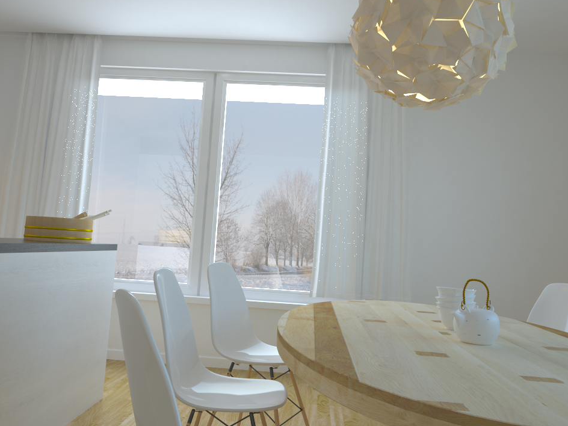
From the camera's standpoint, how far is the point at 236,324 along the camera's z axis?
9.32 ft

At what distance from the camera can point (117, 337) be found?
4.41 m

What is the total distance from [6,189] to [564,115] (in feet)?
15.3

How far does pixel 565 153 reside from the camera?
4312mm

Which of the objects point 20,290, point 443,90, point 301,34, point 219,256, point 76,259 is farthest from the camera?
point 219,256

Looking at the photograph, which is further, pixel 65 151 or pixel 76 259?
pixel 65 151

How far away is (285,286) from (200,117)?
5.30ft

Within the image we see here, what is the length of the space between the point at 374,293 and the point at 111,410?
2.08 metres

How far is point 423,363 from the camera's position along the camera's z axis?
1437 mm

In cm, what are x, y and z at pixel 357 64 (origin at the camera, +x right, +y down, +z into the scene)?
(31, -63, 221)

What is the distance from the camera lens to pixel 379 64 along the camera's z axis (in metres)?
2.01

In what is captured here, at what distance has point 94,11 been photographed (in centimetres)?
399

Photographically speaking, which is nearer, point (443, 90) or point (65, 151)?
point (443, 90)

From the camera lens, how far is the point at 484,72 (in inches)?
76.3

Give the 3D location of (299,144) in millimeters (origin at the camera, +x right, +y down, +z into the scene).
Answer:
(136, -589, 4522)

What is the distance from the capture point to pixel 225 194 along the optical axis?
4529 millimetres

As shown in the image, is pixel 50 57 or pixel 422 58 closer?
pixel 422 58

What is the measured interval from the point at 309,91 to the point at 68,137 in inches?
81.9

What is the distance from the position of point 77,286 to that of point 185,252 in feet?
5.50

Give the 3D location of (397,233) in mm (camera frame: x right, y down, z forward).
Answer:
(905, 159, 4277)

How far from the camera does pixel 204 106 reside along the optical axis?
4552 millimetres

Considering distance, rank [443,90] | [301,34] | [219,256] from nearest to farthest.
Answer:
1. [443,90]
2. [301,34]
3. [219,256]

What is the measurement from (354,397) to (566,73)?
412 centimetres
